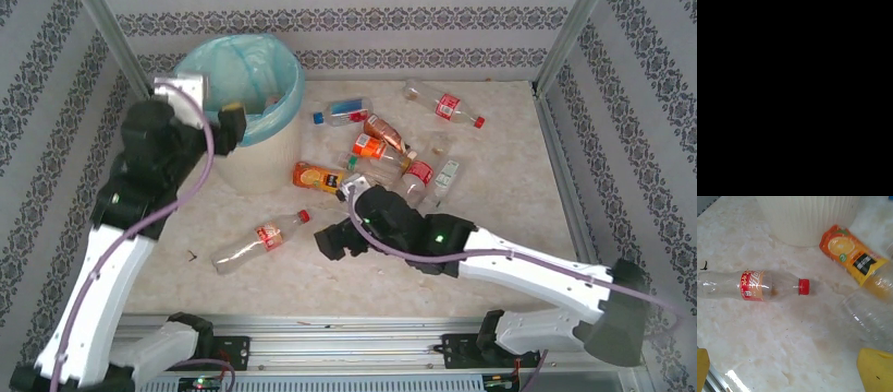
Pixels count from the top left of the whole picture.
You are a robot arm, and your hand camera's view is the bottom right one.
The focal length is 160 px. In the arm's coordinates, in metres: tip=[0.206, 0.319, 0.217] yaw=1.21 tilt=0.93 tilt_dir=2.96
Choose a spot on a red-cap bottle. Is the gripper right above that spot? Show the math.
Red-cap bottle: at (751, 286)
Spot straight below the gripper: (810, 367)
Error right in the image ≈ -0.091 m
Error up in the image ≈ 0.136 m
Image right, in the arm's axes = (cos(yaw), sin(yaw)) = (cos(1.21), sin(1.21)) = (0.353, 0.936)
Image up, in the arm's axes = (-sin(yaw), cos(yaw)) = (-0.936, 0.353)
Move = error right * image right + error up * image up = -0.091 * (0.353, 0.936) + 0.136 * (-0.936, 0.353) = (-0.159, -0.037) m
New position = tip + move = (0.206, 0.319) + (-0.159, -0.037) = (0.047, 0.282) m
Length of the move = sqrt((-0.159)^2 + (-0.037)^2) = 0.163 m
Lined up (within 0.02 m)? 0.163 >= 0.02, so no
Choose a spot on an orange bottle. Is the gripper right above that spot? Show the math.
Orange bottle: at (851, 253)
Spot straight below the gripper: (810, 367)
Error right in the image ≈ 0.092 m
Error up in the image ≈ 0.181 m
Image right, in the arm's axes = (cos(yaw), sin(yaw)) = (cos(1.21), sin(1.21)) = (0.353, 0.936)
Image up, in the arm's axes = (-sin(yaw), cos(yaw)) = (-0.936, 0.353)
Move = error right * image right + error up * image up = 0.092 * (0.353, 0.936) + 0.181 * (-0.936, 0.353) = (-0.137, 0.150) m
New position = tip + move = (0.206, 0.319) + (-0.137, 0.150) = (0.069, 0.469) m
Length of the move = sqrt((-0.137)^2 + 0.150^2) = 0.203 m
Lined up (within 0.02 m)? 0.203 >= 0.02, so no
